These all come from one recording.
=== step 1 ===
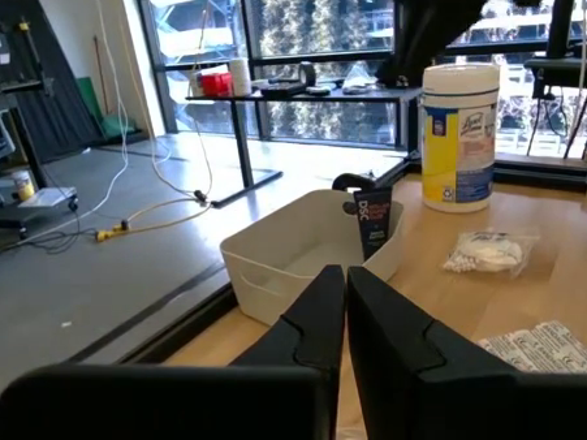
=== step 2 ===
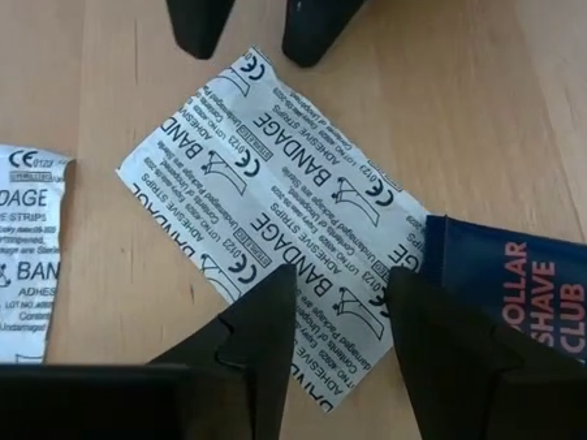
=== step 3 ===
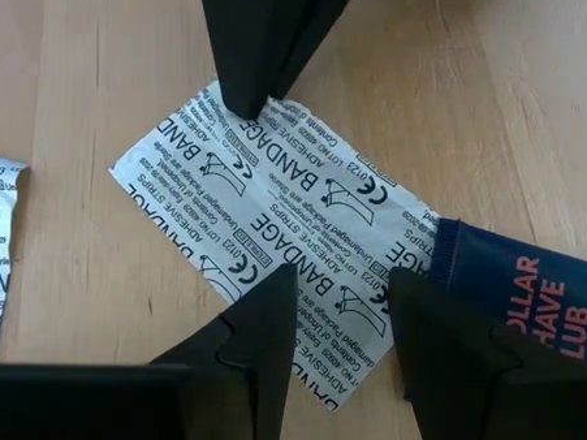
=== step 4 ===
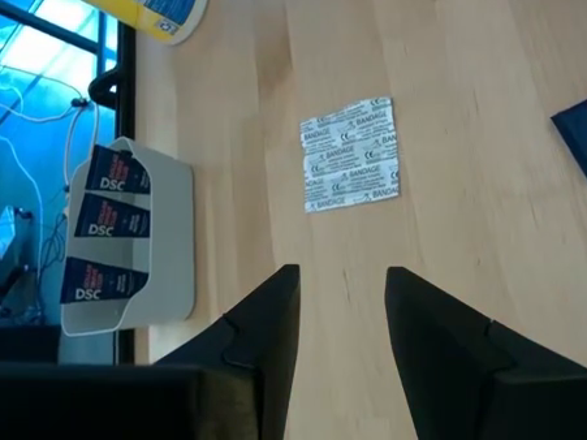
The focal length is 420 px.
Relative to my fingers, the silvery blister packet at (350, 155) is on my right.
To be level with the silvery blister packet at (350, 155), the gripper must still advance 0.244 metres.
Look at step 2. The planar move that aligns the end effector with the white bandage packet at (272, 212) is 0.018 metres left and 0.017 metres up.
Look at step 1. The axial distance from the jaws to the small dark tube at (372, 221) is 0.364 metres.
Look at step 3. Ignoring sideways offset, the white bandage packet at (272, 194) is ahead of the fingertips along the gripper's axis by 0.013 metres.
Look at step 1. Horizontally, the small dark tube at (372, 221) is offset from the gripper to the right.
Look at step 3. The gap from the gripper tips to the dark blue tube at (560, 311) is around 0.050 metres.
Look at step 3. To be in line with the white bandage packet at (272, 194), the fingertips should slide 0.018 metres left.
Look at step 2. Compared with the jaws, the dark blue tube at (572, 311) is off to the right.
